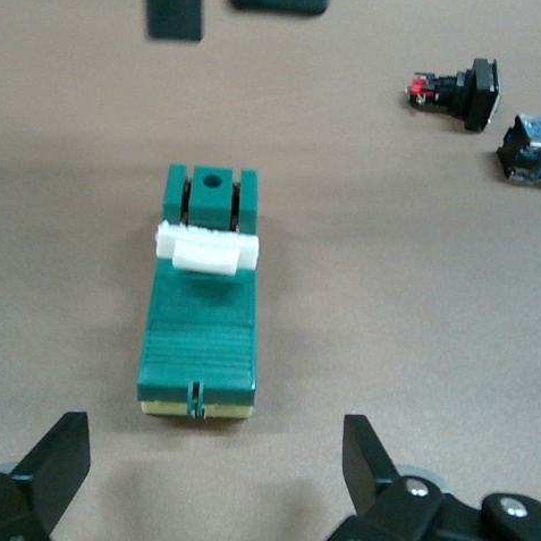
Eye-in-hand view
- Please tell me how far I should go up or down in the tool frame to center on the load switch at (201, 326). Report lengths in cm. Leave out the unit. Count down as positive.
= -4.1
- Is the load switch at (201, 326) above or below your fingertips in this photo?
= above
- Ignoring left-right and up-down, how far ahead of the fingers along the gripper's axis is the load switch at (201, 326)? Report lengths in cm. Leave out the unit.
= 1.1
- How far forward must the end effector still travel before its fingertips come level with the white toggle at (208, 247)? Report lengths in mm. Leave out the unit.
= 15
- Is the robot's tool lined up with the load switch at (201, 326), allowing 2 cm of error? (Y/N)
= N
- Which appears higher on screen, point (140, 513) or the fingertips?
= the fingertips
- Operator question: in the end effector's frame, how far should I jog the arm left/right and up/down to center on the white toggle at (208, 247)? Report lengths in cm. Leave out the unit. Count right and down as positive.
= (-0.4, -7.1)
